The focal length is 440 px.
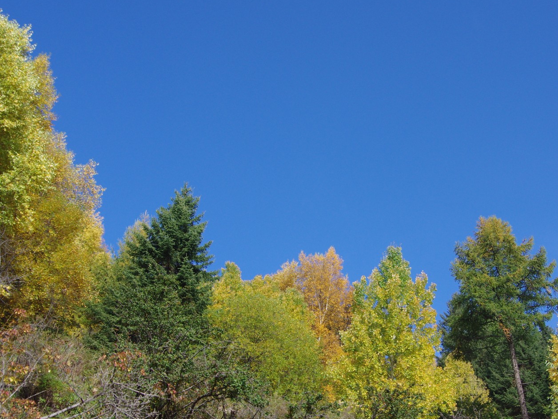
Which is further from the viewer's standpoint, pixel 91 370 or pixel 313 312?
pixel 313 312

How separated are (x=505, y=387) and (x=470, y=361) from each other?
16.2 ft

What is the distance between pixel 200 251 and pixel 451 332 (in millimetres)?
19517

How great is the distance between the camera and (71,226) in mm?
19947

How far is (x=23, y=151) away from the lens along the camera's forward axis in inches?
648

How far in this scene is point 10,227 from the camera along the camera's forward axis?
16.6 metres

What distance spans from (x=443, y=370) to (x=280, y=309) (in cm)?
837

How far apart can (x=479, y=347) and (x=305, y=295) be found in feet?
49.4

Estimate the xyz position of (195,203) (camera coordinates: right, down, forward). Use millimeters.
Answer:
(-3613, -199, 20820)

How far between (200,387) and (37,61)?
20.3 m

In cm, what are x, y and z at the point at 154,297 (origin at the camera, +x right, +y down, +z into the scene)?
(-405, 301, 1552)

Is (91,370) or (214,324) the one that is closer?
(91,370)

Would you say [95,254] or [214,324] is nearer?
[214,324]

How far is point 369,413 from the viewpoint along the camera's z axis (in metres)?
12.0

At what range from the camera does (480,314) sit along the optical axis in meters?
25.5

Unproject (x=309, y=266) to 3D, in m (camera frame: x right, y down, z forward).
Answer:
(2.87, 5.19, 39.55)

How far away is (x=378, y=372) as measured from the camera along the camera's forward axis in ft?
52.8

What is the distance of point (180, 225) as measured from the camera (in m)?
20.0

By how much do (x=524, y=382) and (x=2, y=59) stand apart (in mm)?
33552

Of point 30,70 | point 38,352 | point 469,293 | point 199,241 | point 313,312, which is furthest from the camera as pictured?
point 313,312

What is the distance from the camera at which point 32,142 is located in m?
16.4

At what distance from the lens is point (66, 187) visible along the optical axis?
25.1 meters

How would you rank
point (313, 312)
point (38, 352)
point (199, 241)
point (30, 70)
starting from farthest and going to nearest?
point (313, 312), point (199, 241), point (30, 70), point (38, 352)
